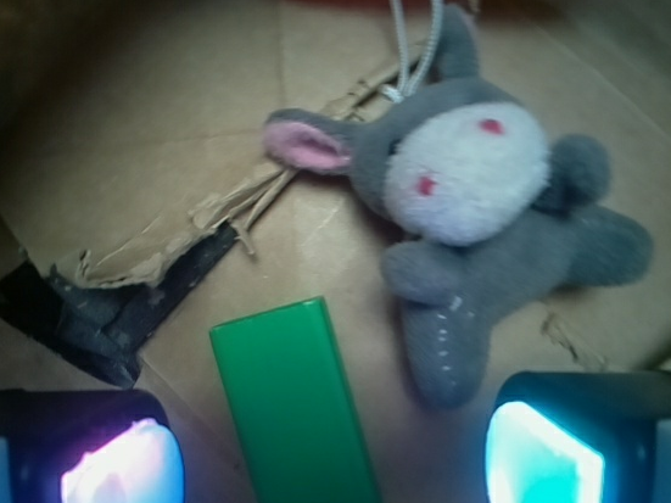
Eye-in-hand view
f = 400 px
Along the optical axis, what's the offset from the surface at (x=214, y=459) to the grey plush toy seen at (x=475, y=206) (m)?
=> -0.037m.
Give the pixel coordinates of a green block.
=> (x=292, y=426)
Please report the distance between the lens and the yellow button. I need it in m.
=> Not in this picture.
